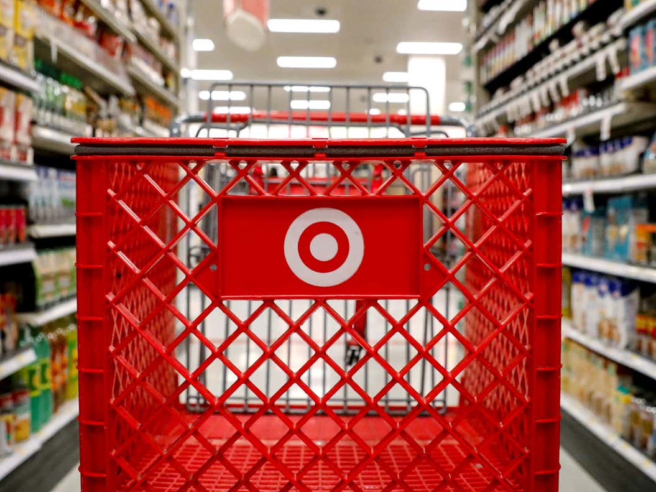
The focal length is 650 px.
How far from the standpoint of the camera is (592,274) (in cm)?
323

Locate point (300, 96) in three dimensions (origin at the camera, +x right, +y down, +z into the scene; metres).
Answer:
(-0.66, -3.54, 15.44)

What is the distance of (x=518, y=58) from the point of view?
448 centimetres

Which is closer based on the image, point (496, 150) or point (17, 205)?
point (496, 150)

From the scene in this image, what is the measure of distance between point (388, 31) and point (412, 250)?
10.7m

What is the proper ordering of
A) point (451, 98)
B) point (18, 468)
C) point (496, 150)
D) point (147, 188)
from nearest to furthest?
point (496, 150) < point (147, 188) < point (18, 468) < point (451, 98)

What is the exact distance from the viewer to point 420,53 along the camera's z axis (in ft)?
41.5

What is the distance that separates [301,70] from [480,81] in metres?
9.05

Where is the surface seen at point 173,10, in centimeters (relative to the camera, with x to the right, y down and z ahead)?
(-137, -209, 579)

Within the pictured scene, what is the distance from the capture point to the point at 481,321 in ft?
5.26

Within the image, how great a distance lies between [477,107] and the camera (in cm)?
550

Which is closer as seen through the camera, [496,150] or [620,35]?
[496,150]

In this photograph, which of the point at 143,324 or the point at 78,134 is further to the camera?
the point at 78,134

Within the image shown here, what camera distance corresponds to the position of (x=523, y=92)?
4202 millimetres

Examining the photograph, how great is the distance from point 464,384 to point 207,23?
991 cm

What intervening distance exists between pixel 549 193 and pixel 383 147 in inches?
11.6

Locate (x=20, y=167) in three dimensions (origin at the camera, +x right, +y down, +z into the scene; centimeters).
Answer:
(-121, -31, 257)

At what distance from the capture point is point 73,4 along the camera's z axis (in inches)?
138

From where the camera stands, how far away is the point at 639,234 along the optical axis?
273cm

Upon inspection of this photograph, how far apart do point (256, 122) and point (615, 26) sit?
6.35ft

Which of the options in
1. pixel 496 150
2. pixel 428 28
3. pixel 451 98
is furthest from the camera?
pixel 451 98

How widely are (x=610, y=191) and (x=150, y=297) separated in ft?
9.08

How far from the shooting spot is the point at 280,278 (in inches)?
43.3
